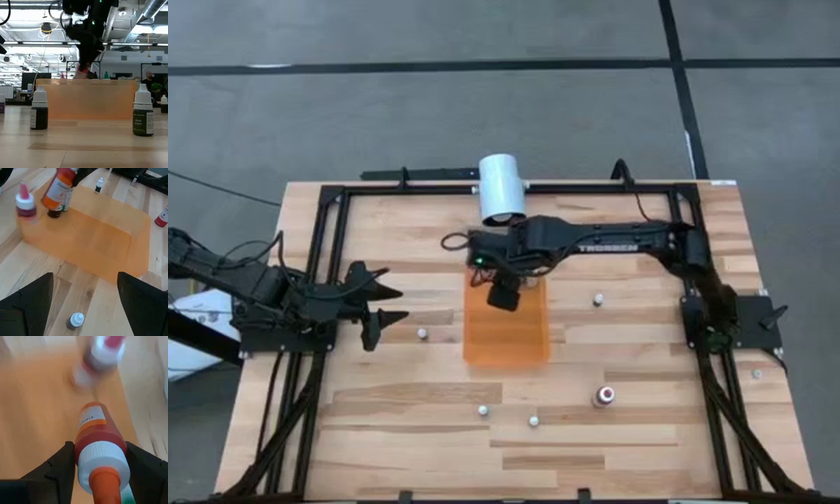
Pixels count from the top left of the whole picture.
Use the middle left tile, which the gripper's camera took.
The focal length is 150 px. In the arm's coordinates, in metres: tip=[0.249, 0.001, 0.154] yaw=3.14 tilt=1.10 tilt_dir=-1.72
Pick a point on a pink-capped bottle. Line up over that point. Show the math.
Pink-capped bottle: at (25, 206)
Where the gripper would land: (51, 334)
Error right in the image: about -0.074 m
Error up in the image: about 0.166 m
Image right, in the arm's axes = (cos(yaw), sin(yaw)) = (cos(3.14), sin(3.14)) = (-1.000, 0.002)
Image up, in the arm's axes = (-sin(yaw), cos(yaw)) = (-0.002, -1.000)
Move = error right * image right + error up * image up = -0.074 * (-1.000, 0.002) + 0.166 * (-0.002, -1.000) = (0.074, -0.166) m
New position = tip + move = (0.249, 0.001) + (0.074, -0.166) = (0.323, -0.165) m
Length of the move = sqrt(0.074^2 + (-0.166)^2) = 0.182 m
Lined up before the move (within 0.02 m)? 0.182 >= 0.02, so no
